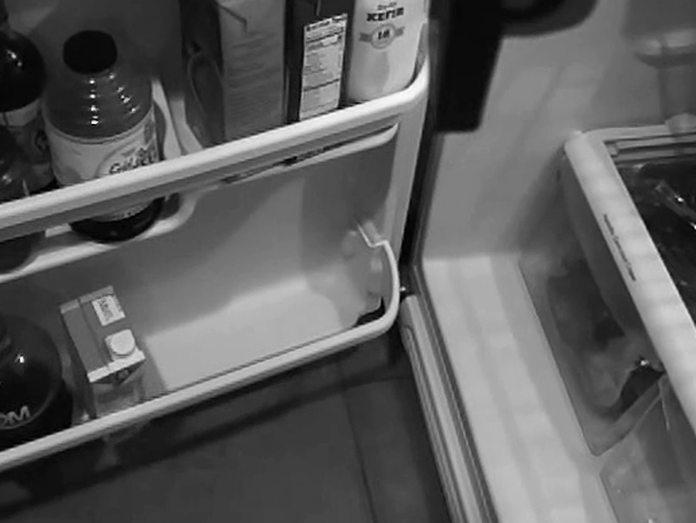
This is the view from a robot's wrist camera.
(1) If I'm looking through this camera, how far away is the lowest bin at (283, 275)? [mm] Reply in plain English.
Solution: About 1258 millimeters.
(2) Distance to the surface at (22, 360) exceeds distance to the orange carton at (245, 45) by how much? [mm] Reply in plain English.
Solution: 199 millimeters behind.
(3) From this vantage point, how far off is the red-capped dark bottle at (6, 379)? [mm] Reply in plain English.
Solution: I'd estimate 967 millimeters.
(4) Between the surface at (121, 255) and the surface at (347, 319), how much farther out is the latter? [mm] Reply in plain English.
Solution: Around 197 millimeters deeper.
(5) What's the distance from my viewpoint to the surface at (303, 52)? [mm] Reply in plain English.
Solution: I'd estimate 805 millimeters.
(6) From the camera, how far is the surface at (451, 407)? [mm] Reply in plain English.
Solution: It's about 1273 millimeters away.
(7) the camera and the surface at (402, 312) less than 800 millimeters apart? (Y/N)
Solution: N
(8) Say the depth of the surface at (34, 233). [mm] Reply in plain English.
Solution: It's 820 millimeters away.
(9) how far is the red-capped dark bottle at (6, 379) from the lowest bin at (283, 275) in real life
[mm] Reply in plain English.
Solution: My estimate is 395 millimeters.
